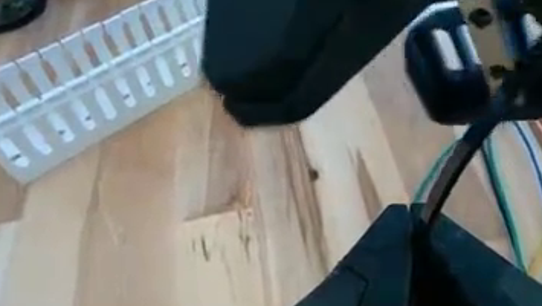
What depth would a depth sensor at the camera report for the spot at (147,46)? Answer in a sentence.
From where the picture was taken, the spot at (147,46) is about 32.7 cm away.
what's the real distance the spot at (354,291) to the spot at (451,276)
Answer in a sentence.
Going straight from the spot at (354,291) to the spot at (451,276) covers 1.5 cm.
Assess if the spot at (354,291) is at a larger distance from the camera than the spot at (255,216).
No
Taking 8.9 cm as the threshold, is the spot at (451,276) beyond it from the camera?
No
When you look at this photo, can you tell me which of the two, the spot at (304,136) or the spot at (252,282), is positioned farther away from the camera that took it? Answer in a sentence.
Of the two, the spot at (304,136) and the spot at (252,282), the farther is the spot at (304,136).
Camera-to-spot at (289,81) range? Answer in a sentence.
The spot at (289,81) lies at roughly 7.1 cm from the camera.
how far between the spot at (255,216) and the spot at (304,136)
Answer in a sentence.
The straight-line distance between the spot at (255,216) and the spot at (304,136) is 6.5 cm.
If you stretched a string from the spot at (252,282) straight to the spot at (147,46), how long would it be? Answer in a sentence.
The spot at (252,282) and the spot at (147,46) sit about 16.3 cm from each other.
